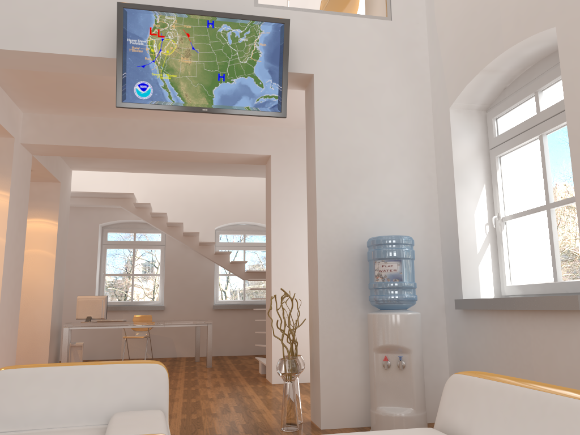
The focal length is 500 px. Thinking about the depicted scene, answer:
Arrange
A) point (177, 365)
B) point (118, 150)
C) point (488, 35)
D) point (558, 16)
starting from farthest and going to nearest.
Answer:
point (177, 365) → point (118, 150) → point (488, 35) → point (558, 16)

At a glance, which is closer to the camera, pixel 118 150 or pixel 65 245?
pixel 118 150

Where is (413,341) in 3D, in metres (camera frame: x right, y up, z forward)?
(0.92, -0.93, 3.75)

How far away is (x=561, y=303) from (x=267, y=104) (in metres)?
2.65

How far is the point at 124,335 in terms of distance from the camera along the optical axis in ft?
32.1

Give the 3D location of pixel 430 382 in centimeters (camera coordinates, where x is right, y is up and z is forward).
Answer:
(117, -137, 418)

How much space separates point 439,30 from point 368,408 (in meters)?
3.34

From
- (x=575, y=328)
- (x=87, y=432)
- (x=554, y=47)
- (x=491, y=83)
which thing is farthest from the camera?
(x=491, y=83)

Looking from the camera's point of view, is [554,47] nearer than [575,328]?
No

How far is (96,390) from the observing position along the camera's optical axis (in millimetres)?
2642

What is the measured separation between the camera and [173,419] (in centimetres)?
435

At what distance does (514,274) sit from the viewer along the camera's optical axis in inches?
164

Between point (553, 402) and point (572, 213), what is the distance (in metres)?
4.79

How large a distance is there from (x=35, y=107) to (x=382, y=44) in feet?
13.9

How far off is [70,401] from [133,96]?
2.42m

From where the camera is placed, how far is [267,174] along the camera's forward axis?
7108mm

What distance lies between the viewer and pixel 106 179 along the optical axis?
33.6 ft

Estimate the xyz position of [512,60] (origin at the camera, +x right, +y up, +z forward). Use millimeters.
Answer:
(1649, 1159, 3716)

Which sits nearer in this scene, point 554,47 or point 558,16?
point 558,16

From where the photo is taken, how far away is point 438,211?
447 centimetres

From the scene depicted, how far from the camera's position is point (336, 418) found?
399cm

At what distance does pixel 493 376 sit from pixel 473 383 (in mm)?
90

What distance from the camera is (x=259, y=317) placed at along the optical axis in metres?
10.3
